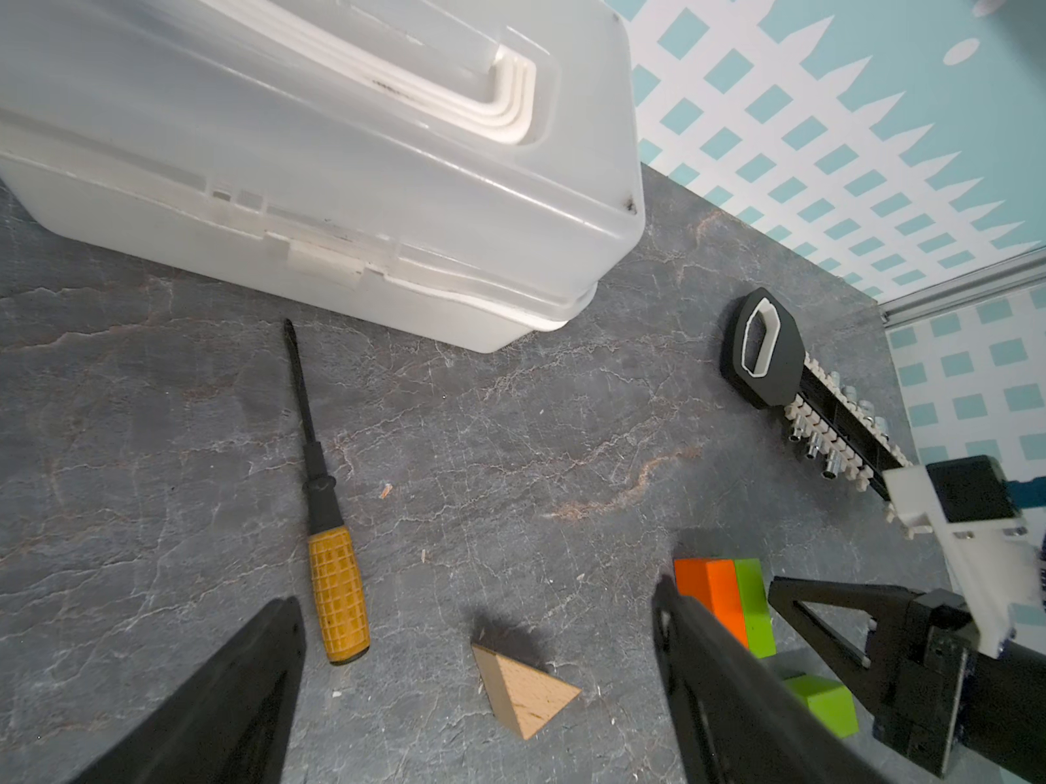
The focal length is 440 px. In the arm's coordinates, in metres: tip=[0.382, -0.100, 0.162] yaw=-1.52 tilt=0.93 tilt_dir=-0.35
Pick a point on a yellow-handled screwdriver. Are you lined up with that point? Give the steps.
Yellow-handled screwdriver: pixel (335, 590)
Spot straight below the gripper: (343, 592)
Gap right in the image ~ -0.003 m
Gap up in the image ~ 0.001 m
Image right, in the arm's axes = (cos(yaw), sin(yaw)) = (cos(-1.52), sin(-1.52)) = (0.051, -0.999)
Image up, in the arm's axes = (-sin(yaw), cos(yaw)) = (0.999, 0.051)
Move = gap right * image right + gap up * image up = -0.003 * (0.051, -0.999) + 0.001 * (0.999, 0.051) = (0.001, 0.003) m
New position = tip + move = (0.382, -0.100) + (0.001, 0.003) = (0.383, -0.097) m
Distance to move = sqrt(0.001**2 + 0.003**2) = 0.003 m
Lined up (within 0.02 m)? 0.003 < 0.02, so yes
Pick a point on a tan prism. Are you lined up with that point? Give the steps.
Tan prism: pixel (527, 690)
Spot straight below the gripper: (343, 592)
Gap right in the image ~ 0.095 m
Gap up in the image ~ -0.044 m
Image right, in the arm's axes = (cos(yaw), sin(yaw)) = (cos(-1.52), sin(-1.52)) = (0.051, -0.999)
Image up, in the arm's axes = (-sin(yaw), cos(yaw)) = (0.999, 0.051)
Move = gap right * image right + gap up * image up = 0.095 * (0.051, -0.999) + (-0.044) * (0.999, 0.051) = (-0.039, -0.097) m
New position = tip + move = (0.382, -0.100) + (-0.039, -0.097) = (0.343, -0.197) m
Distance to move = sqrt((-0.039)**2 + (-0.097)**2) = 0.105 m
Lined up (within 0.02 m)? 0.105 >= 0.02, so no
